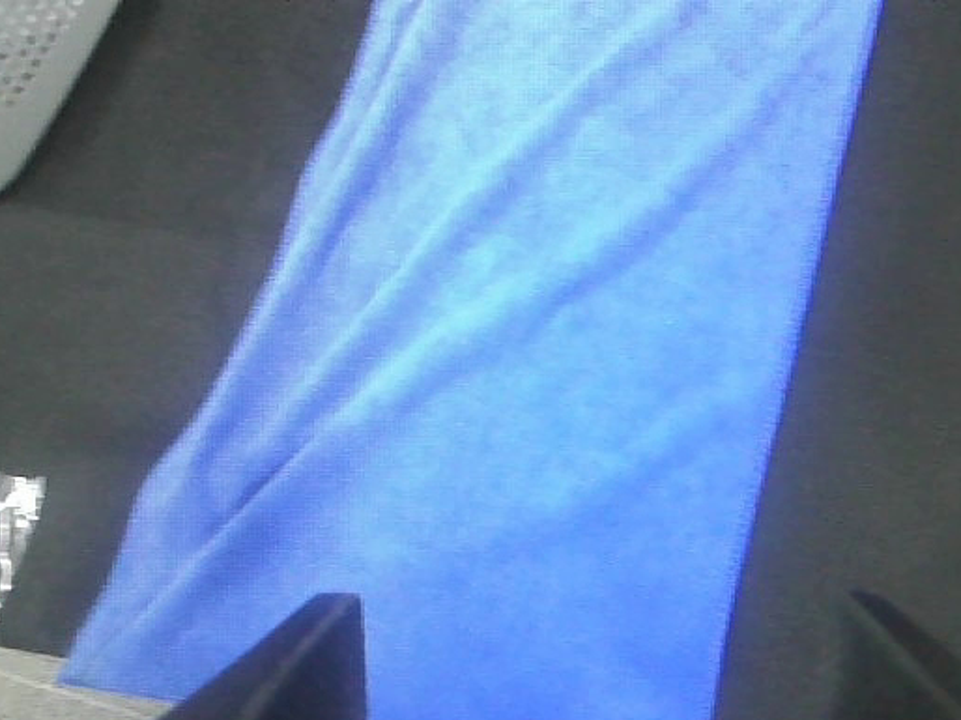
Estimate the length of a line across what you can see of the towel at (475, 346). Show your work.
Physical size ≈ 29.5 cm
Endpoints: (258, 295), (777, 417)
Size in pixels = sqrt((777 - 258)^2 + (417 - 295)^2) = 533 px
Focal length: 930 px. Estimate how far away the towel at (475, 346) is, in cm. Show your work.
Distance from the camera = focal length * physical size / size in pixels = 930 * 29.5 / 533 = 51.5 cm
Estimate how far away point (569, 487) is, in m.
0.463
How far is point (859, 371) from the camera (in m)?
0.453
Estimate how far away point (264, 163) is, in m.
0.561
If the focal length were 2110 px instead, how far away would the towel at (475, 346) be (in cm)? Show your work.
Distance from the camera = focal length * physical size / size in pixels = 2110 * 29.5 / 533 = 116.8 cm
